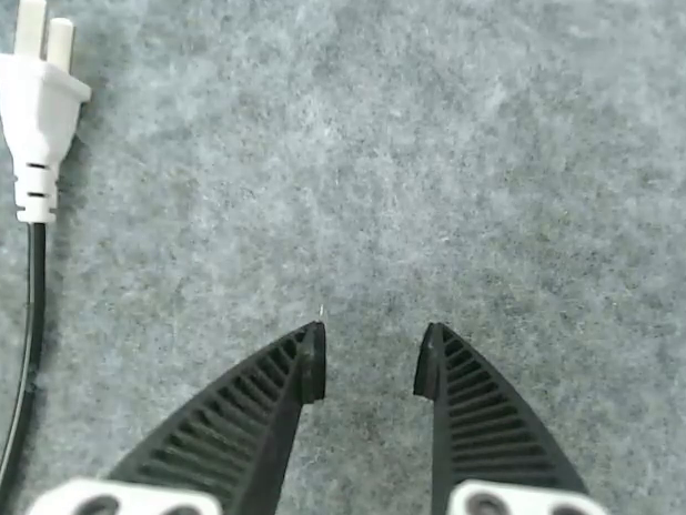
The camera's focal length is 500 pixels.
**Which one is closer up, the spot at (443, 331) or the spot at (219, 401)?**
The spot at (219, 401)

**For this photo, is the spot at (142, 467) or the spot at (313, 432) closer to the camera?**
The spot at (142, 467)

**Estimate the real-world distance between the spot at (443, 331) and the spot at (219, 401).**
5.7 cm

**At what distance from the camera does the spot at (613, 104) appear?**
14.9 cm

